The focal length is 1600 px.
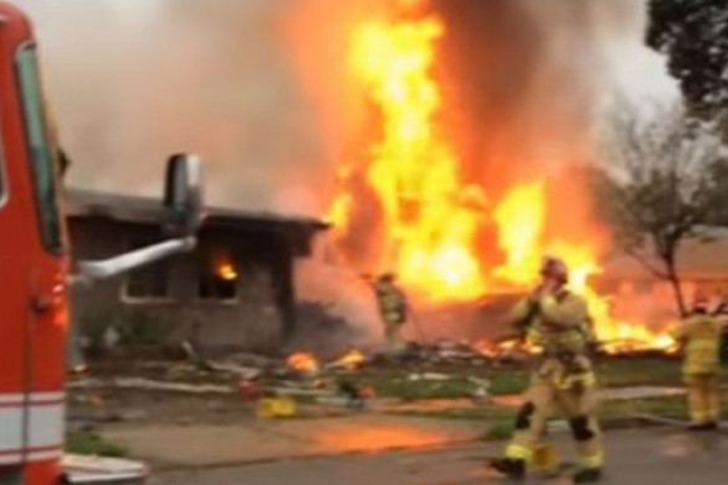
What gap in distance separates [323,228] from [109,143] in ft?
18.1

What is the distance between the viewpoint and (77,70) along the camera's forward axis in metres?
31.5

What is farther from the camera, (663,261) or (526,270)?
(663,261)

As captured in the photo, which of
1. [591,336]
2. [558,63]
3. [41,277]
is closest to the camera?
[41,277]

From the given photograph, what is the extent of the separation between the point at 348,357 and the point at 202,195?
63.8 feet

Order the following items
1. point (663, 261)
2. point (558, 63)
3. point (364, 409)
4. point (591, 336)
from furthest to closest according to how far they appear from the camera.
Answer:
point (663, 261), point (558, 63), point (364, 409), point (591, 336)

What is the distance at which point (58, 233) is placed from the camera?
4.92 m

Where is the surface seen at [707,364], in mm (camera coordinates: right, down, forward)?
(3225, 1146, 15153)

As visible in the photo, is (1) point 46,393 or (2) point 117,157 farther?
(2) point 117,157

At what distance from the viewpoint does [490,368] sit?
23829mm

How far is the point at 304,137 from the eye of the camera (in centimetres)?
3138

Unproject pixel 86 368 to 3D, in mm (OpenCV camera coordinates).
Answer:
(-3663, 1666, 21044)

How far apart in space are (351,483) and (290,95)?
68.1ft

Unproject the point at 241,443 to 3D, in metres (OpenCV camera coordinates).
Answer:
(-0.99, 1.63, 12.94)

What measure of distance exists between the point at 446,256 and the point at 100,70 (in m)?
7.83

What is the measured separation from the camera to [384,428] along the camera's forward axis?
14373 mm

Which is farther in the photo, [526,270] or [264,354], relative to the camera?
[526,270]

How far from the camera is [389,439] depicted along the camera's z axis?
44.6 ft

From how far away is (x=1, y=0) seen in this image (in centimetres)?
494

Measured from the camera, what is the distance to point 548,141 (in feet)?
106

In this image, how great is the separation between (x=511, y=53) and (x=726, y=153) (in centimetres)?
977

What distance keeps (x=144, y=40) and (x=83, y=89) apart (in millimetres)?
1652

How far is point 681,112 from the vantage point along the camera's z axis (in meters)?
37.4
